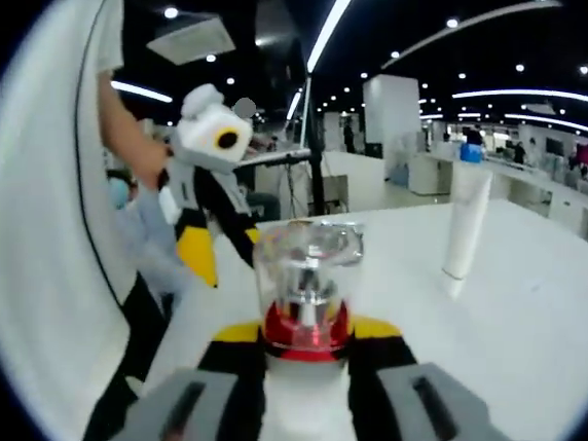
Operator: which one is more distant the point at x=309, y=85 or the point at x=404, y=131
Robot: The point at x=404, y=131
Operator: What's the camera depth reading for the point at x=383, y=281?
Robot: 12.1 in
Operator: For this image, determine the depth of the point at x=440, y=304.
Robot: 9.0 in
Operator: What distance is the point at x=387, y=377 from the camera at?
Robot: 2.0 in
Operator: does the point at x=433, y=344 sit closer to the lens than the point at x=324, y=74 does
Robot: Yes
Operator: Could you tell me how far apart the point at x=387, y=377 and the point at x=309, y=85 really are?
Robot: 28.3 in
